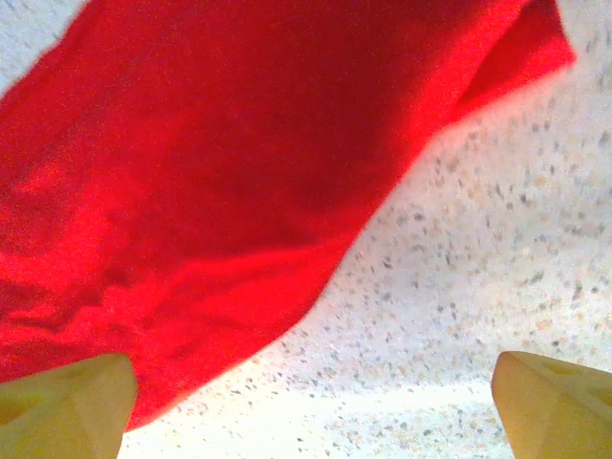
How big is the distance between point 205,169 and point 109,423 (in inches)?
4.11

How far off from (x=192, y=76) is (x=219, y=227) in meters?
0.063

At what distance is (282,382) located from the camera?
174 millimetres

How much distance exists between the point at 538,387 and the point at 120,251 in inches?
6.88

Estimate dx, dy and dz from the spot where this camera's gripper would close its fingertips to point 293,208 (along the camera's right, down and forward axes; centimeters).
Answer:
(-0.7, -4.4, 5.5)

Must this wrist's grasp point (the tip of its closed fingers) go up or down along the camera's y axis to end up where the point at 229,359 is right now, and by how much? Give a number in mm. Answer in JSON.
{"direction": "down", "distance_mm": 24}

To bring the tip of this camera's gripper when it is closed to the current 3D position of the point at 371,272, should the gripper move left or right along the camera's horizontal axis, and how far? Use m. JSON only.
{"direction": "right", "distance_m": 0.024}

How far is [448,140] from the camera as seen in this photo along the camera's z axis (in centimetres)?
13.2

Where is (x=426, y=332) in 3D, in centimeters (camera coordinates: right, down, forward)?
(4.6, 3.8, 14.5)

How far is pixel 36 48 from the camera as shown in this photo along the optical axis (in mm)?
203

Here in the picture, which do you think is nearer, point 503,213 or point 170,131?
point 503,213

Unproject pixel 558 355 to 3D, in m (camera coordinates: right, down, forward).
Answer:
(0.087, 0.042, 0.129)

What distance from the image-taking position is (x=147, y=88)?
160 millimetres

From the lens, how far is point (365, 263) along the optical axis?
0.493 ft

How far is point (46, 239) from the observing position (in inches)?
7.72

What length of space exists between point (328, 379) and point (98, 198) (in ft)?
0.456

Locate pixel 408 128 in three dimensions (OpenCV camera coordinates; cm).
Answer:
(3.5, -3.6, 13.0)

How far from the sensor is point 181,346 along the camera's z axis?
6.94 inches

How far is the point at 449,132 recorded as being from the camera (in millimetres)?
131

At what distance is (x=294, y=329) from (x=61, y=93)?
0.164m

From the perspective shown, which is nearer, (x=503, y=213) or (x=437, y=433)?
(x=503, y=213)

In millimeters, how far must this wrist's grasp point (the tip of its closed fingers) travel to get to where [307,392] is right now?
86

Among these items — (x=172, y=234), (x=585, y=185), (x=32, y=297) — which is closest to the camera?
(x=585, y=185)

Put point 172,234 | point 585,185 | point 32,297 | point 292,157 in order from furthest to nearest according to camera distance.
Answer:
point 32,297 → point 172,234 → point 292,157 → point 585,185

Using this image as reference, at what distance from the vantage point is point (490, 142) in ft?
0.416

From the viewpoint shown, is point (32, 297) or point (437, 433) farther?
point (32, 297)

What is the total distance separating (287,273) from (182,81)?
0.091m
